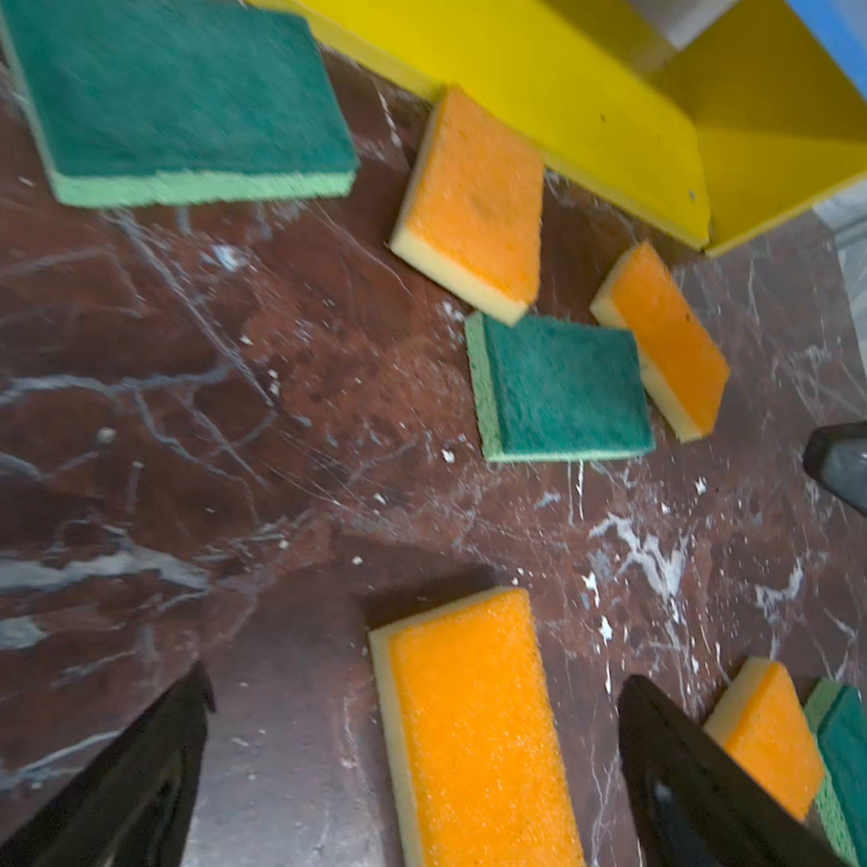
Cropping steadily from the left border, which object starts losing pixels first: the green sponge at <180, 98> or the green-topped sponge at <858, 804>?
1. the green-topped sponge 2. the green sponge
2
If the arms must not cross, with one working from the image's left and the other from its right, which object goes to the right arm, the green sponge at <180, 98> or the green-topped sponge at <858, 804>?
1. the green-topped sponge 2. the green sponge
1
Viewed upside down, would the green sponge at <180, 98> look lower in the photo than the green-topped sponge at <858, 804>?
1. yes 2. no
1
If the image were displayed upside down on a monitor, which of the green-topped sponge at <858, 804> or the green sponge at <180, 98> would a viewer see further up the screen?
1. the green sponge 2. the green-topped sponge
2
